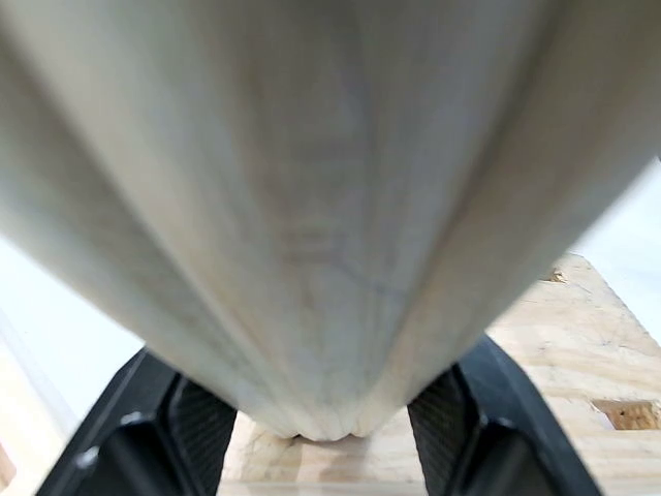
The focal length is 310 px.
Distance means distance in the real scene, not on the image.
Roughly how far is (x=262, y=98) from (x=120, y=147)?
0.056 ft

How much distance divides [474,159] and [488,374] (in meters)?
0.044

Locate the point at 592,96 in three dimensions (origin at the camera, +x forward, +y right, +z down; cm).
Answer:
(3.3, 2.8, -1.8)

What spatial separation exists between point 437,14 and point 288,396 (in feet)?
0.219

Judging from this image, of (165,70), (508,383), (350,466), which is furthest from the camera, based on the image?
(350,466)

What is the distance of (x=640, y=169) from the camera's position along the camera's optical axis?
0.125 feet

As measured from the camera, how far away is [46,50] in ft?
0.098

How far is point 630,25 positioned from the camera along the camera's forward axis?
30 mm

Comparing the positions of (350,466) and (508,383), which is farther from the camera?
(350,466)

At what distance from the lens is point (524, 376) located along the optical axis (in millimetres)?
62

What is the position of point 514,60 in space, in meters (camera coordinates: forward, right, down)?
(0.031, 0.018, -0.020)

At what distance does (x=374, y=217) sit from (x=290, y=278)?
0.015 meters

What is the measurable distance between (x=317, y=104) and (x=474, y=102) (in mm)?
17

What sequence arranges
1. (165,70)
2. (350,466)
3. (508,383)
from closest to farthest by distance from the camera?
(165,70) → (508,383) → (350,466)

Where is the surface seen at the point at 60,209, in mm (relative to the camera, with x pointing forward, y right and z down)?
(38, -33, -7)

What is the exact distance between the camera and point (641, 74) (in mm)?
32

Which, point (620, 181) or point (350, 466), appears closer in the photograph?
point (620, 181)

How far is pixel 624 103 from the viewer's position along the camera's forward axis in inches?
1.31

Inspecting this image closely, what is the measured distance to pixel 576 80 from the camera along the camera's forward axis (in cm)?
3.2

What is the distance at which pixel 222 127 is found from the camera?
34 mm

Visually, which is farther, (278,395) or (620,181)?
(278,395)

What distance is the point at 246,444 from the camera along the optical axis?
95 millimetres

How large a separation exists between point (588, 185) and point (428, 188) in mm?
20
